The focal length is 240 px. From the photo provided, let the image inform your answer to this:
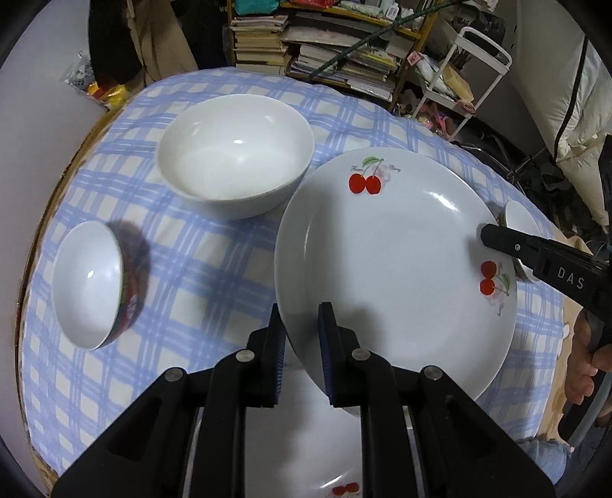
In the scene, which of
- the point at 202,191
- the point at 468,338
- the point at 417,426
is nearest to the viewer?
the point at 417,426

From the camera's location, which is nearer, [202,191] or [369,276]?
[369,276]

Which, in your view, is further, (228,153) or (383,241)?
(228,153)

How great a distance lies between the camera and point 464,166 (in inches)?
10.99

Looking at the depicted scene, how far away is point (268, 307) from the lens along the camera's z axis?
0.20 m

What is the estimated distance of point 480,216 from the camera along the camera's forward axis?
15.3 cm

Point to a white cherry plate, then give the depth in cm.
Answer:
(394, 264), 15.3 cm

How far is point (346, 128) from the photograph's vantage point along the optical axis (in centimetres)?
26.5

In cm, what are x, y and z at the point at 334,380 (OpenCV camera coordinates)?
(1.0, 4.2, 6.7)

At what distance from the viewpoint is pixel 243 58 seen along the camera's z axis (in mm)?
678

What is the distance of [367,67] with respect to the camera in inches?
27.22

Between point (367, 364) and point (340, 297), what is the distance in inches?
2.71

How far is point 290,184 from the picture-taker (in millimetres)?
167

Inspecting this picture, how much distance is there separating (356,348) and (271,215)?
0.16m

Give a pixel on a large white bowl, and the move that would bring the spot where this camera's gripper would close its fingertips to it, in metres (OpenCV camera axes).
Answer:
(235, 153), offset (-0.069, -0.133, 0.093)

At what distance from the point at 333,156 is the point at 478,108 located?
1261mm

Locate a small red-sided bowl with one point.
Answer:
(90, 284)

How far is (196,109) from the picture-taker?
182 millimetres

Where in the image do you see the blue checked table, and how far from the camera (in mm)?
[199,276], 192 mm

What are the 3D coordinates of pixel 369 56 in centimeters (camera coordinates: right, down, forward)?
(24.4, -70.8, 62.3)

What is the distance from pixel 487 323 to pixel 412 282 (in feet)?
0.25
